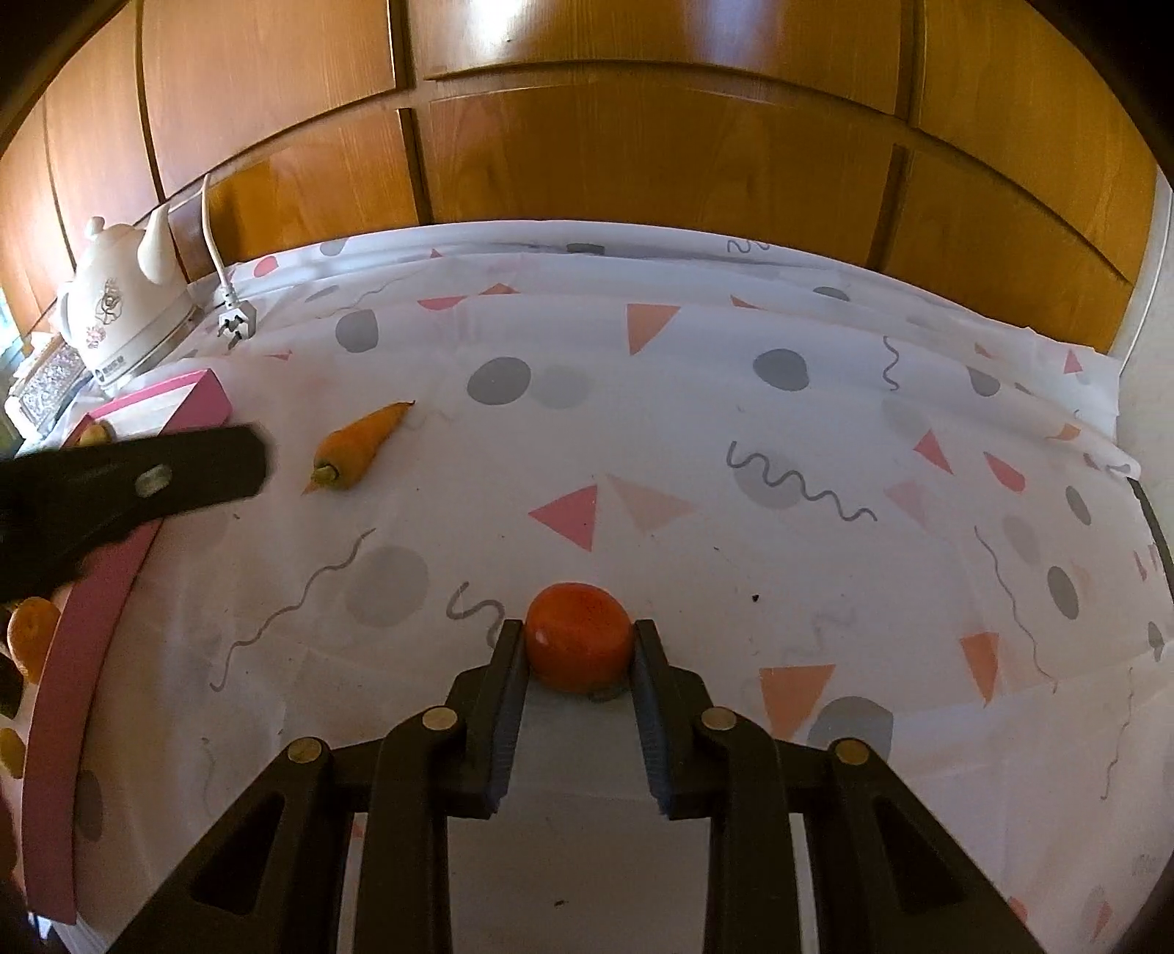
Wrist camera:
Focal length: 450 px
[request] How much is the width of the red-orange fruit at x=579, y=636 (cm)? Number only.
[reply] 2.7
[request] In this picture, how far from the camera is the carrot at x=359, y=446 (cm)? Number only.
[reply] 16.6
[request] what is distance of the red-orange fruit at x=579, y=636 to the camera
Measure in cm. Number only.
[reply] 10.6
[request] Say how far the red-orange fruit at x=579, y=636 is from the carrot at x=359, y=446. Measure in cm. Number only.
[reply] 12.1
